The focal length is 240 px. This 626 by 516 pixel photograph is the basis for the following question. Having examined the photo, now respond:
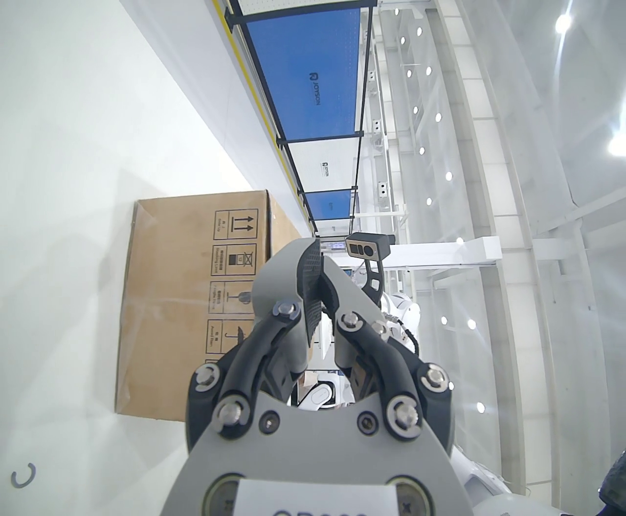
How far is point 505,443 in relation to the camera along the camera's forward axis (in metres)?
4.176

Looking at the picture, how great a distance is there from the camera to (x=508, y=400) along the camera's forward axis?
13.807 feet

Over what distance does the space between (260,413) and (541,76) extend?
19.084 feet

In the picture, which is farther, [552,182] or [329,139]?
[552,182]

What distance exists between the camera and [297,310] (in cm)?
8.7

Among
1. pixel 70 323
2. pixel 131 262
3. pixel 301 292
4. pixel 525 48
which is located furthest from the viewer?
pixel 525 48

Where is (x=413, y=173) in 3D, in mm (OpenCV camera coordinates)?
(2636, -2385, 6442)

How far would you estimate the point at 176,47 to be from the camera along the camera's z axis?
118.0 cm

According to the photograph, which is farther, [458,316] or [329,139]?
[458,316]

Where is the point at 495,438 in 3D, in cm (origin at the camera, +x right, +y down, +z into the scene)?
(353.8, 361.5, 434.4)

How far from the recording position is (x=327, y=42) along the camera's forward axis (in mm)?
1942

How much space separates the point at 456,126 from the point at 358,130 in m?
3.554

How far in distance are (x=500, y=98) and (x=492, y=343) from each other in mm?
4900

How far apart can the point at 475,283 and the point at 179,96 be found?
5938 millimetres

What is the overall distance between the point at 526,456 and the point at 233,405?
6266 mm

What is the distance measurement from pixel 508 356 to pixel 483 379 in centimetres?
79.3

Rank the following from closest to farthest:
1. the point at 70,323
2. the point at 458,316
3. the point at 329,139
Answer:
the point at 70,323, the point at 329,139, the point at 458,316

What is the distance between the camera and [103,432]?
0.700 feet

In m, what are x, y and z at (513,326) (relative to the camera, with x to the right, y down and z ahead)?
(3.520, 1.229, 4.074)

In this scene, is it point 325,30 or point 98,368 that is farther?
point 325,30

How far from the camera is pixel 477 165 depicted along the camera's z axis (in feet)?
15.791

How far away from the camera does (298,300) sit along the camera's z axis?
3.65 inches

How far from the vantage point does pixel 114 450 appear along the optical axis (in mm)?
222
